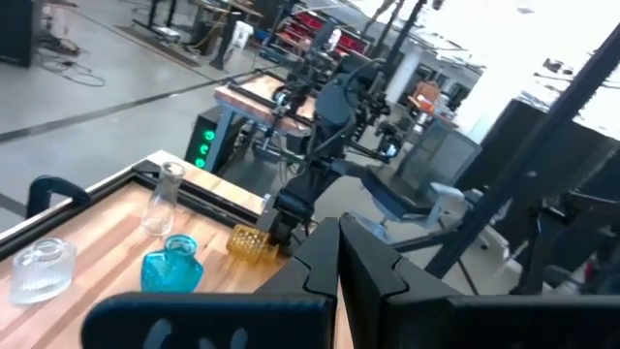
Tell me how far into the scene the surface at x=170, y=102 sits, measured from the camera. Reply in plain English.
Looks like 3.54 m.
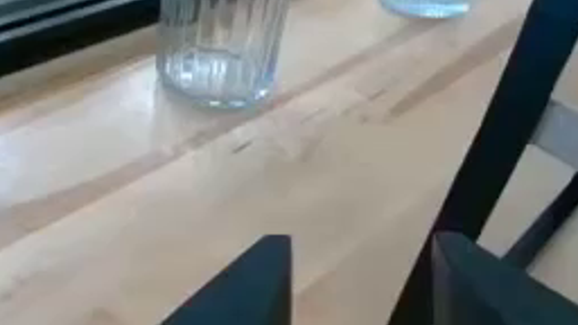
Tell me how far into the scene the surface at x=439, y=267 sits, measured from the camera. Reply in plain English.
Looks like 0.10 m.
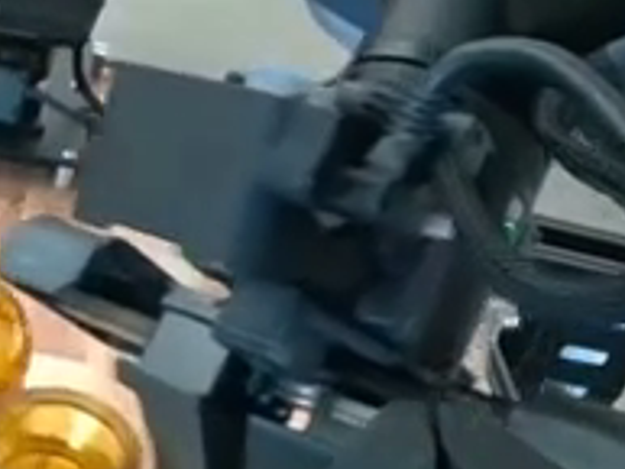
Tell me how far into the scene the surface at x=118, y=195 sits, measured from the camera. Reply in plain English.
Looks like 0.20 m.
